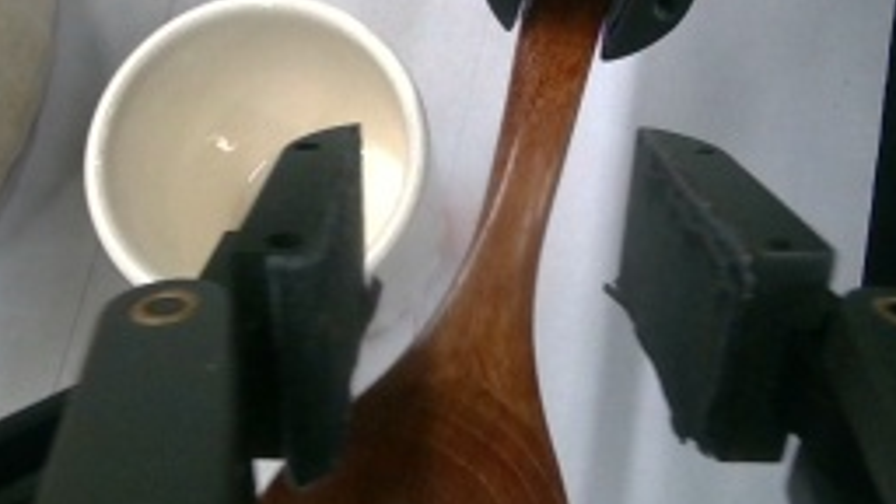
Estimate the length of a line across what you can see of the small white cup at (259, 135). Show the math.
Physical size ≈ 6.2 cm
Endpoints: (87, 141), (423, 131)
Apparent size = √((423 − 87)² + (141 − 131)²) = 336 px
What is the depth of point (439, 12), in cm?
21.5
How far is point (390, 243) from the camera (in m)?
0.135
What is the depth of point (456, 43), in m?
0.213
